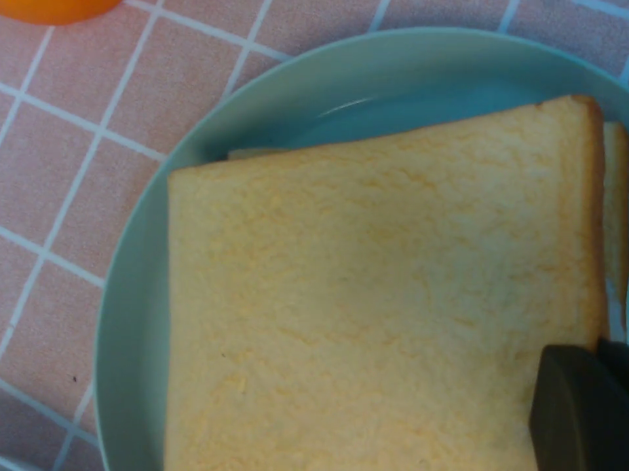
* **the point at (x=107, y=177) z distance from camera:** 24 centimeters.
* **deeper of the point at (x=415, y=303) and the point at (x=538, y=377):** The point at (x=415, y=303).
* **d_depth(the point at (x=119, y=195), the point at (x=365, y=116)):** 4 centimeters.
